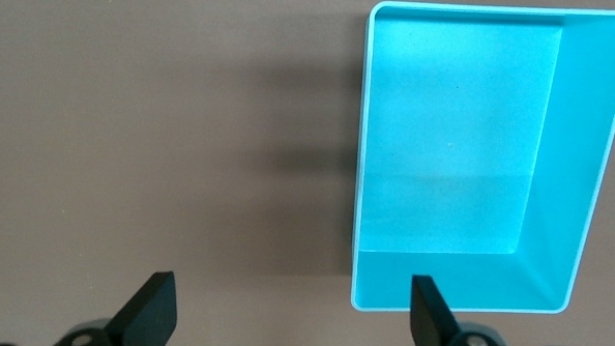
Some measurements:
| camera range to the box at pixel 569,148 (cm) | 43.3 |
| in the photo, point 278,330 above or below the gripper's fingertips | below |
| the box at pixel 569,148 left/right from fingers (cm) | 28.2 to the right |
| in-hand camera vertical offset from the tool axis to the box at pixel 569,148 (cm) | 1.8 up |
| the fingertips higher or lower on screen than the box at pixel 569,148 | lower |
